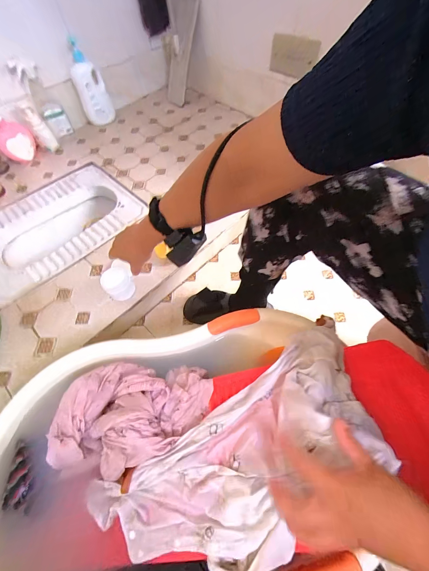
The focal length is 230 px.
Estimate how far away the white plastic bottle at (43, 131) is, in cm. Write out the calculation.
Edge pixels: (24, 106), (54, 152)
Real size ≈ 20.7 cm
Apparent size = √((54 - 24)² + (152 - 106)²) = 55 px
Distance from the camera = focal length × real size / apparent size = 230 × 20.7 / 55 = 86.6 cm
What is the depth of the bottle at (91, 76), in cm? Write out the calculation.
Edge pixels: (70, 36), (105, 125)
Real size ≈ 36.2 cm
Apparent size = √((105 - 70)² + (125 - 36)²) = 96 px
Distance from the camera = focal length × real size / apparent size = 230 × 36.2 / 96 = 86.7 cm
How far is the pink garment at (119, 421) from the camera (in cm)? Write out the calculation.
Edge pixels: (54, 414), (206, 414)
Real size ≈ 24.3 cm
Apparent size = 206 - 54 = 152 px
Distance from the camera = focal length × real size / apparent size = 230 × 24.3 / 152 = 36.8 cm
